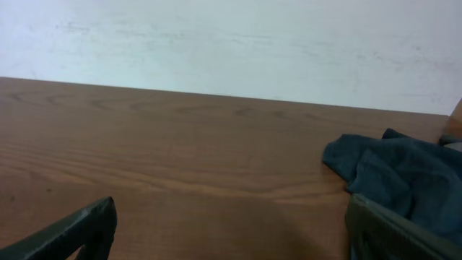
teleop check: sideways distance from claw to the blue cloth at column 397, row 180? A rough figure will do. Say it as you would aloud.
Right by twenty-one centimetres.
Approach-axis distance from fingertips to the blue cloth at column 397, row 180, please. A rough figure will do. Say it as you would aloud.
Seventeen centimetres.
